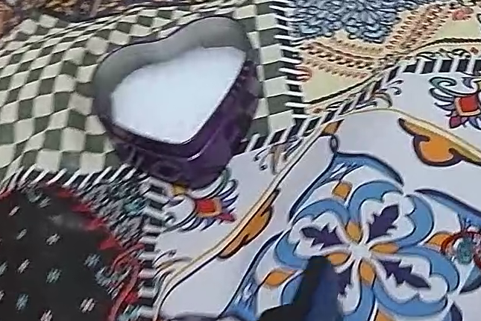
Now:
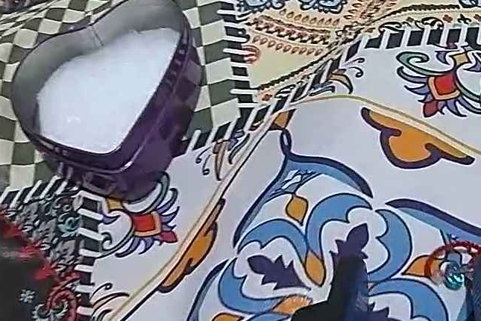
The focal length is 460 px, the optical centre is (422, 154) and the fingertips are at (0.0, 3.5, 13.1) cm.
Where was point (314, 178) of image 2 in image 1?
[357, 168]
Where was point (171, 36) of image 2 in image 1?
[235, 54]
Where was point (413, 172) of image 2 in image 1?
[438, 169]
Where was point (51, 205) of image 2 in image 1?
[119, 188]
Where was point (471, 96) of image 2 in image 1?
out of view
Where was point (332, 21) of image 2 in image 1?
[376, 50]
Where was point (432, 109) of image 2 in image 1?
[456, 122]
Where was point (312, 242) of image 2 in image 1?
[353, 214]
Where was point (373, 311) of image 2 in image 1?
[399, 267]
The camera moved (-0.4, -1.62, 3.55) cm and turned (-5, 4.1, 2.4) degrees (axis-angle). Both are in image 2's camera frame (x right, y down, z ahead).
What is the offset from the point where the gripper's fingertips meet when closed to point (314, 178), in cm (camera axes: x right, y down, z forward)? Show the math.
Match in image 1: (357, 168)
Lens distortion: small
Without the rotation = (357, 168) rotated by (5, -4.1, -2.4) degrees = (323, 131)
Disparity in y = 131 - 178 = -47 px
Pixels from centre = 131 - 154 = -23 px
Depth = (focal length * move down - pixels from centre * move ahead) / disparity = (460 * (-1.62) - (-23) * 3.55) / (-47) = (-745.2 - (-81.65)) / (-47) = -663.55 / (-47) = 14.1 cm
Right of the camera = (x - centre x) * depth / focal length = (314 - 422) * 14.1 / 460 = -3.3 cm
Down from the camera = (y - centre y) * depth / focal length = (178 - 154) * 14.1 / 460 = 0.7 cm
Offset = (right, down, depth) - fingertips = (-3.3, 0.7, 14.1) - (0.0, 3.5, 13.1) = (-3.3, -2.8, 1.0) cm
If I closed now, would that point be between the fingertips? no
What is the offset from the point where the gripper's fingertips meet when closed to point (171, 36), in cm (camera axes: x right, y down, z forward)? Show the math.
Match in image 1: (235, 54)
Lens distortion: too large to triangulate
Depth by eye ~ 19.1 cm
Right of the camera ~ -12.0 cm
Down from the camera ~ -5.6 cm
Offset = (right, down, depth) - fingertips = (-12.0, -5.6, 19.1) - (0.0, 3.5, 13.1) = (-12.0, -9.1, 6.0) cm
If I closed now, would that point be between the fingertips? no
